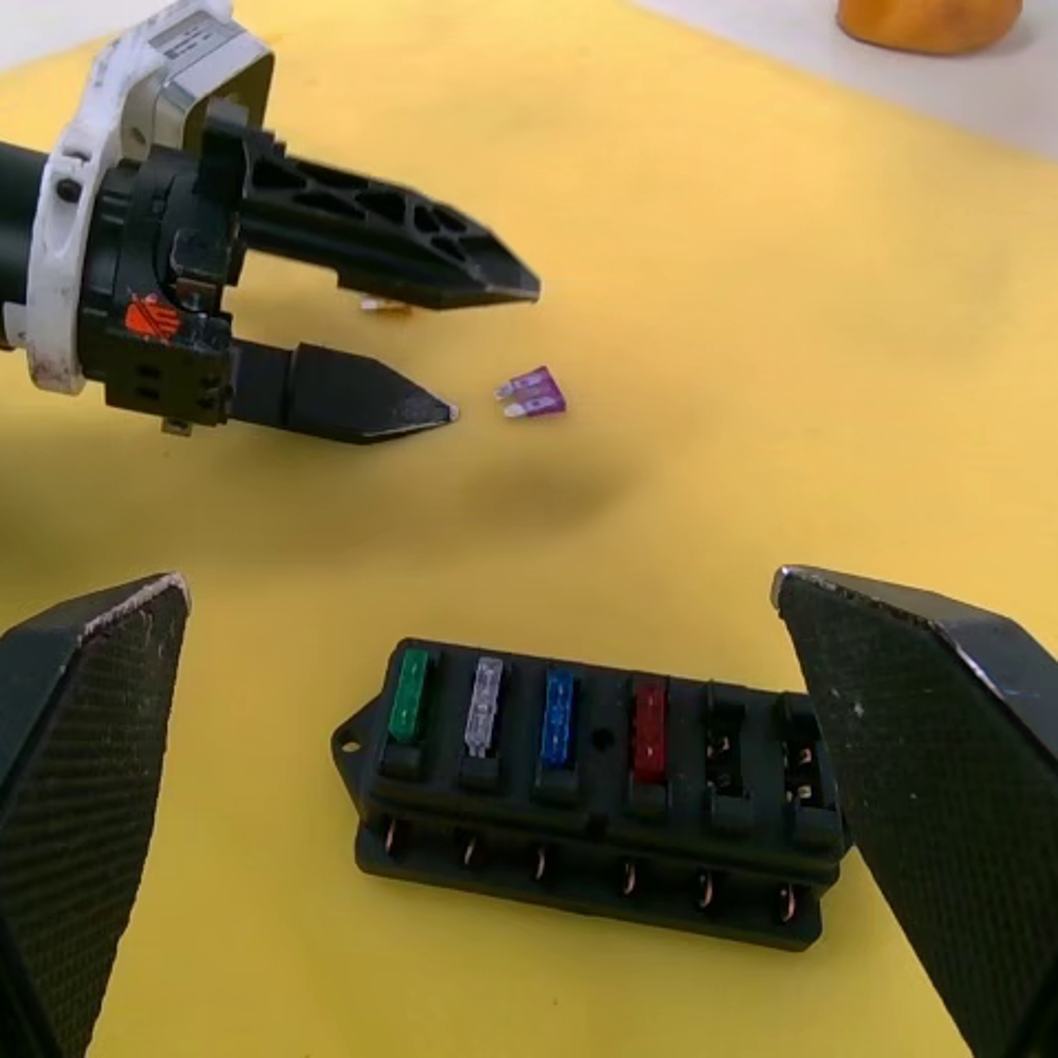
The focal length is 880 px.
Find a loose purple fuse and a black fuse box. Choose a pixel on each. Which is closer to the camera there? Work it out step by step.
Loose purple fuse: at (532, 393), depth ≈ 27.4 cm
Black fuse box: at (591, 781), depth ≈ 17.3 cm
Depths: 17.3 < 27.4
Closer: black fuse box
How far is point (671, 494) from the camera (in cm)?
24.5
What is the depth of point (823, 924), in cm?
17.0
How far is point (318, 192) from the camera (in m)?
0.21
